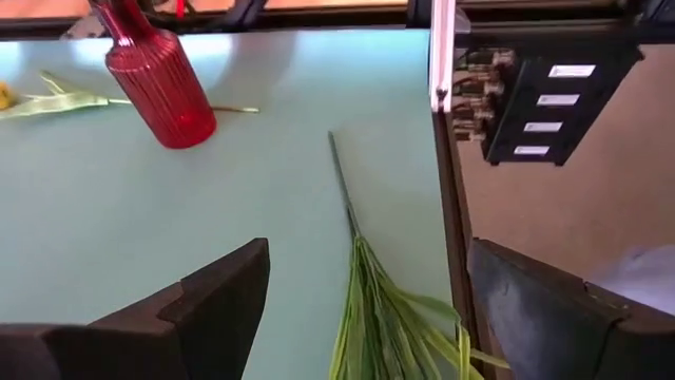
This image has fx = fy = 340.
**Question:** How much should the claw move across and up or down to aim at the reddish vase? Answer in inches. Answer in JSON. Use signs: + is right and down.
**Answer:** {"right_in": -6.2, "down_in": -2.5}

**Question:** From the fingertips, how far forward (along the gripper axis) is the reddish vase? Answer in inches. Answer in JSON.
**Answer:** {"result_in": 7.0}

